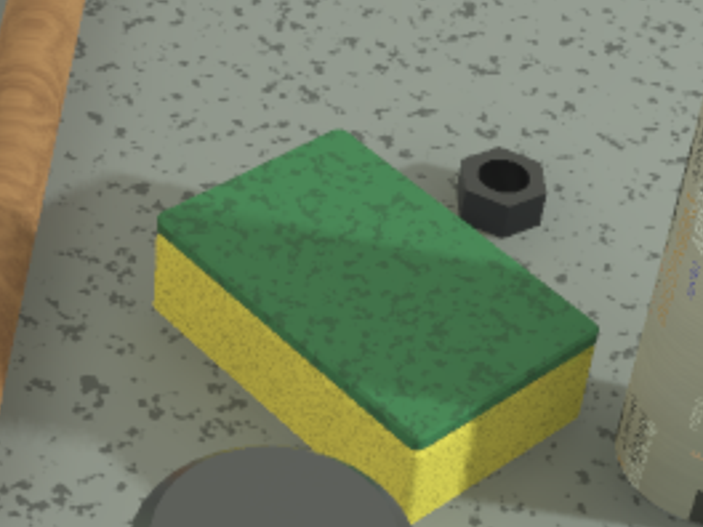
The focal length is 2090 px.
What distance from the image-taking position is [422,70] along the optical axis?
712 mm

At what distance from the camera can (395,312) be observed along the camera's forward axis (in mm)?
567

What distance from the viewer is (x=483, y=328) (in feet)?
1.85

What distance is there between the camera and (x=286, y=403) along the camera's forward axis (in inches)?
22.60

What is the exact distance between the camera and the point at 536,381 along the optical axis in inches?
22.13

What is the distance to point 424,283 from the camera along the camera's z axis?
57.7 centimetres

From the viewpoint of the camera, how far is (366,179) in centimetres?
60.8
